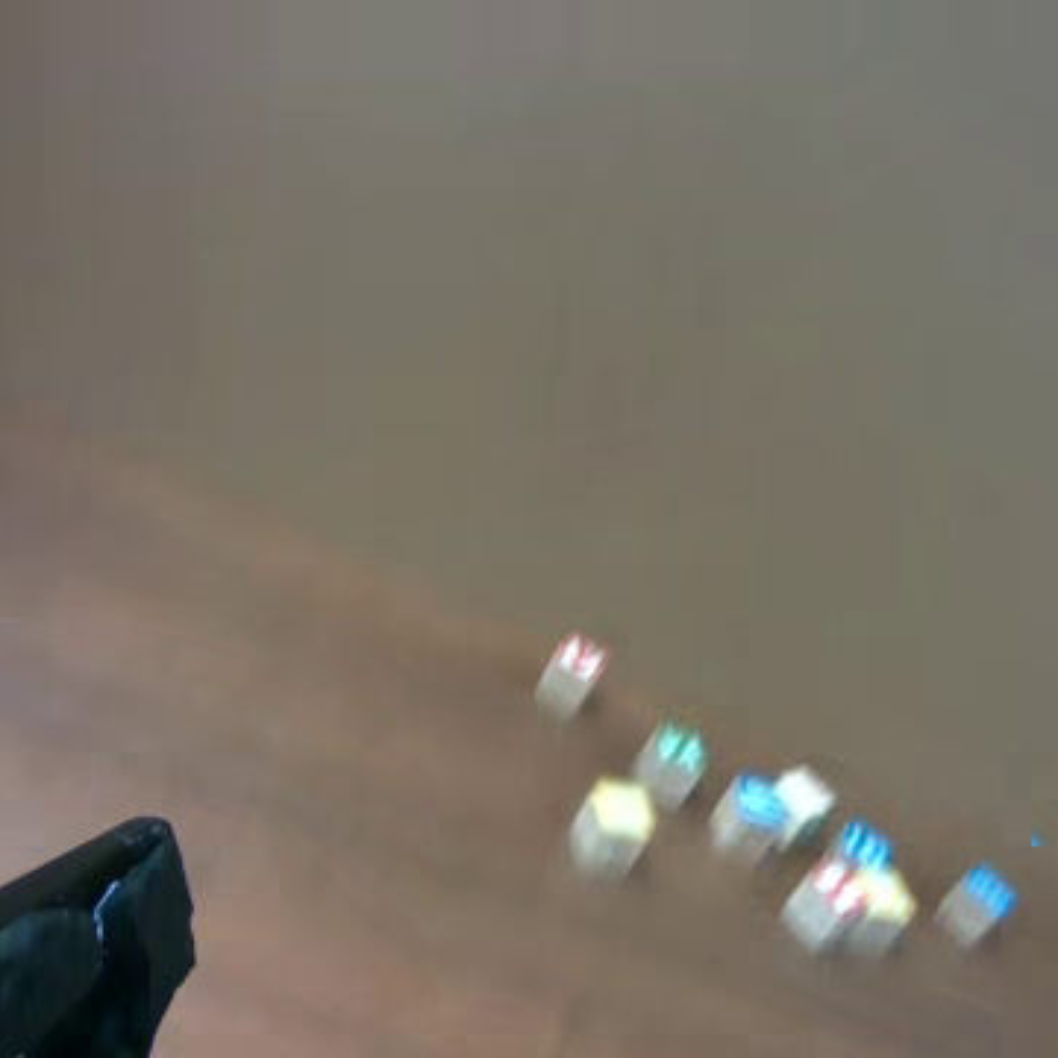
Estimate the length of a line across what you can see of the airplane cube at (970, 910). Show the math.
Actual size ≈ 4.9 cm
Opposite edges: (948, 933), (1002, 879)
Size in the image = √((1002 − 948)² + (933 − 879)²) = 76 px
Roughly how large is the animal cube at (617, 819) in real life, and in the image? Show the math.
Actual size ≈ 4.8 cm
Opposite edges: (592, 871), (634, 786)
Size in the image = √((634 − 592)² + (871 − 786)²) = 95 px
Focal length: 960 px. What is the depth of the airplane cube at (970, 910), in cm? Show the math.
Depth = focal length × actual size / size in the image = 960 × 4.9 / 76 = 61.9 cm
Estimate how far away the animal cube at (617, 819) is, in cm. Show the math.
Depth = focal length × actual size / size in the image = 960 × 4.8 / 95 = 48.5 cm
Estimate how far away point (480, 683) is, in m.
0.580
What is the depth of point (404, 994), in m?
0.381
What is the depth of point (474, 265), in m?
0.581
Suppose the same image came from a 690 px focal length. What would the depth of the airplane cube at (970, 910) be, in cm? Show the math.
Depth = focal length × actual size / size in the image = 690 × 4.9 / 76 = 44.5 cm
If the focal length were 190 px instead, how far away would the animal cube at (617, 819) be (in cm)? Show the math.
Depth = focal length × actual size / size in the image = 190 × 4.8 / 95 = 9.6 cm
